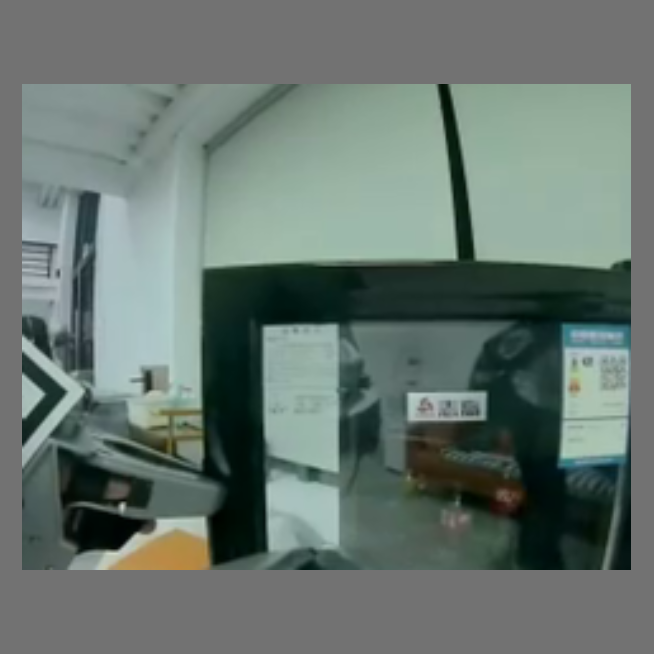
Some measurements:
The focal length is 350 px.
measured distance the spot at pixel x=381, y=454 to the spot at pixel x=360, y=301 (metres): 0.10
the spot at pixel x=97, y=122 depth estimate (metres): 2.23
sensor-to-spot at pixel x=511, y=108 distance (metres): 1.08
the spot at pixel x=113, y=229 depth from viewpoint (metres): 3.13
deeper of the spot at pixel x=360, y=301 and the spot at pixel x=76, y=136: spot at pixel x=76, y=136
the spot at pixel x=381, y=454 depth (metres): 0.22
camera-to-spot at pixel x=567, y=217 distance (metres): 0.96
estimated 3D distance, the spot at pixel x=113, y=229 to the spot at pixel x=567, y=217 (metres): 3.62
